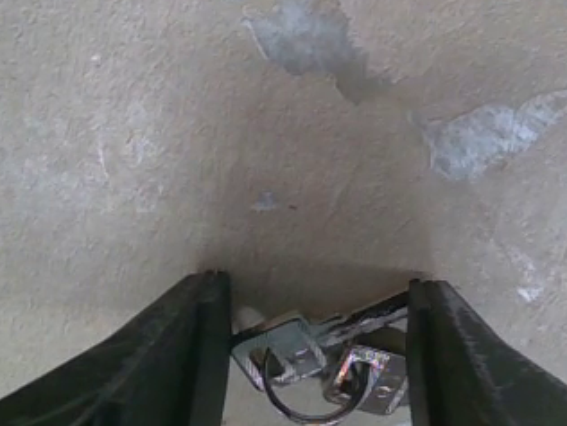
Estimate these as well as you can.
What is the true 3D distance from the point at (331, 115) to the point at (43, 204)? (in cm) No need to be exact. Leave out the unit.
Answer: 6
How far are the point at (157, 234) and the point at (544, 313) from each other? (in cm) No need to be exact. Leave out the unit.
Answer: 8
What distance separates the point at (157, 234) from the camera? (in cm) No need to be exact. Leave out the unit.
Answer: 15
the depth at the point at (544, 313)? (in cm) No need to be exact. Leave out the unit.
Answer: 15
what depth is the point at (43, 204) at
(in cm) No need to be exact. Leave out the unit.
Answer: 15
